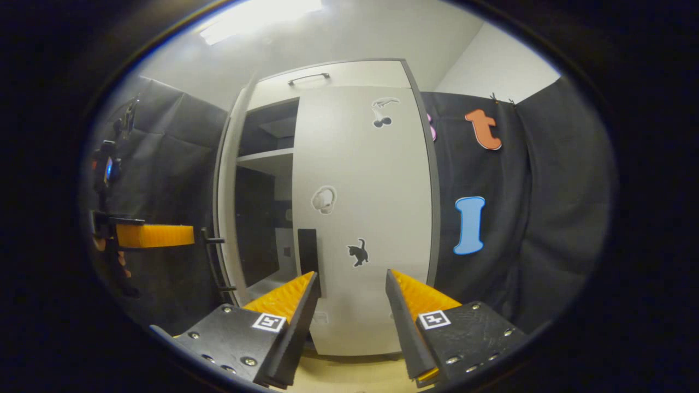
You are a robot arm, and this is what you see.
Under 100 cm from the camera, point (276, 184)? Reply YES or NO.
YES

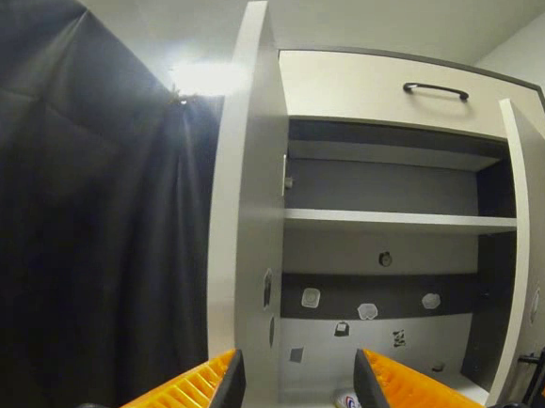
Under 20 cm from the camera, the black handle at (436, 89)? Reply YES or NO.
NO

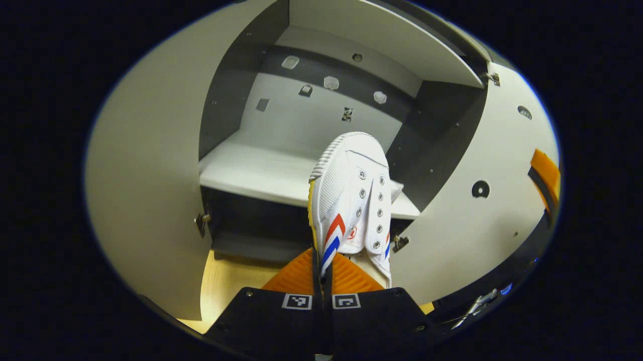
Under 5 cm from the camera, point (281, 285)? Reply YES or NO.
NO

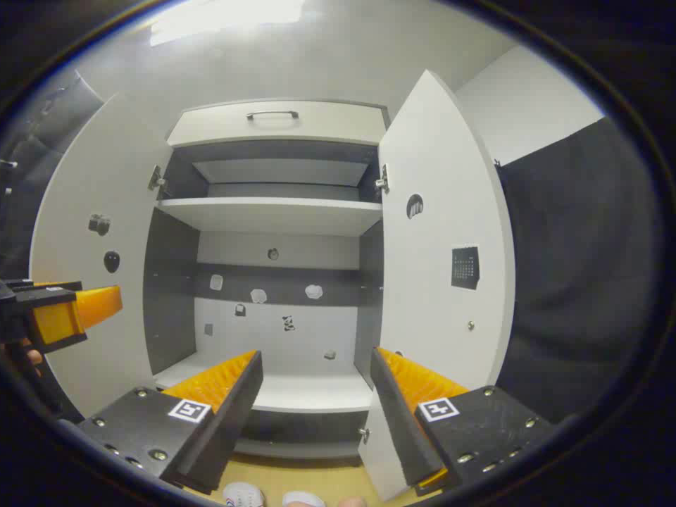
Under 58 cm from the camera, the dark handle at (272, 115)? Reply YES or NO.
YES

